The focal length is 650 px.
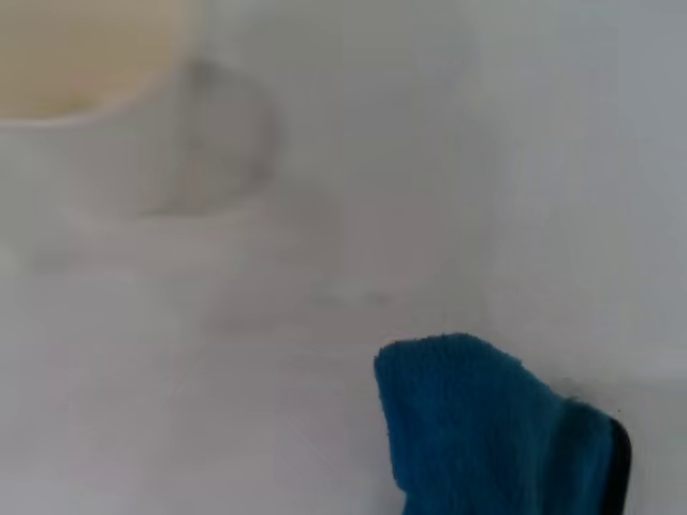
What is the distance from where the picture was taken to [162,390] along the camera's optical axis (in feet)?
0.825

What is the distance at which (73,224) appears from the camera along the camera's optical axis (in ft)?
0.894

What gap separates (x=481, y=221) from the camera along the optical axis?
274 millimetres

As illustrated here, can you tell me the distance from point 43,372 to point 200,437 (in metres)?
0.066

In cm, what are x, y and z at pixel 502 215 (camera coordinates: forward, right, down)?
(27.4, 6.4, -1.9)

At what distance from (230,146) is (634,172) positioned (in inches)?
6.83

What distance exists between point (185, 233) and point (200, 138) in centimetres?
4.2

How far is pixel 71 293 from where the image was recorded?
26.3 centimetres

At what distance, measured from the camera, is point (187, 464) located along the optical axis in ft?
0.798

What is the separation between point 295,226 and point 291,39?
3.48 inches

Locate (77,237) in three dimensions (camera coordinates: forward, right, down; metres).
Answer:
(0.272, -0.113, -0.009)

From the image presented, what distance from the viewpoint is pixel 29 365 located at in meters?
0.253

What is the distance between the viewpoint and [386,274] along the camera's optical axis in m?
0.270

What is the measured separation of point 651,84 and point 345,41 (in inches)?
5.53

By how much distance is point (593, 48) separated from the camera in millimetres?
305

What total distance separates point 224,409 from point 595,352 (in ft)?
0.482

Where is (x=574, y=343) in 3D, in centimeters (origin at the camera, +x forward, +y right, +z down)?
(26.0, 8.9, 3.4)

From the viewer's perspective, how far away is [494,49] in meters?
0.301
